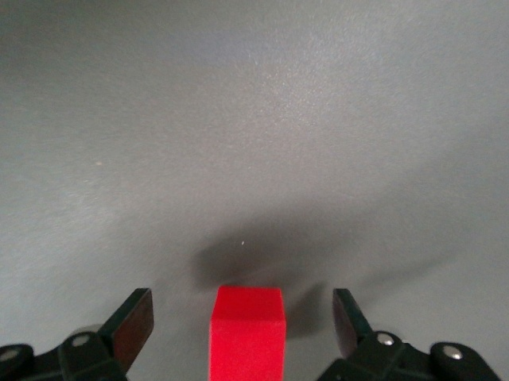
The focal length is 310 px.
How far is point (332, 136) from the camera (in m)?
0.159
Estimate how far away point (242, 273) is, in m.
0.167
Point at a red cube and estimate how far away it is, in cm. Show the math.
Location: (248, 321)
Edge pixels: (209, 333), (285, 333)
Size in the image = 285 − 209 = 76 px
True size ≈ 3.2 cm
Distance = focal length × true size ÷ size in the image = 310 × 3.2 ÷ 76 = 13.1 cm
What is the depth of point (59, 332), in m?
0.171
